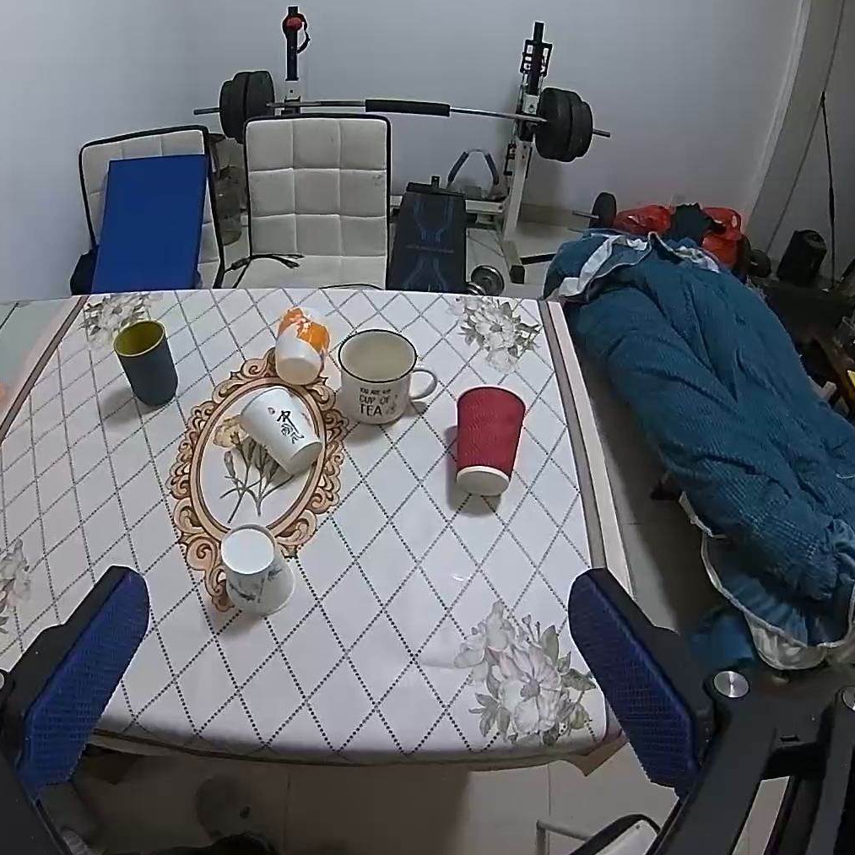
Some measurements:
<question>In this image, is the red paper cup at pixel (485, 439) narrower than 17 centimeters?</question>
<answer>Yes</answer>
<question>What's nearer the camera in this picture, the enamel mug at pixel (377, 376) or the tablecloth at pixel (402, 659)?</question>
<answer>The tablecloth</answer>
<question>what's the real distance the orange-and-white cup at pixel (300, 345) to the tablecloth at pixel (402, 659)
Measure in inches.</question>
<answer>16.0 inches</answer>
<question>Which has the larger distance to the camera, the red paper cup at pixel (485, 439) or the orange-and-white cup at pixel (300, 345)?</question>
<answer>The orange-and-white cup</answer>
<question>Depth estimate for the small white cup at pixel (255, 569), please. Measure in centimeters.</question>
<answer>45.1 centimeters</answer>
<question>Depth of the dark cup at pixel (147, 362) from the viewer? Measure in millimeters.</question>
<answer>624 millimeters</answer>
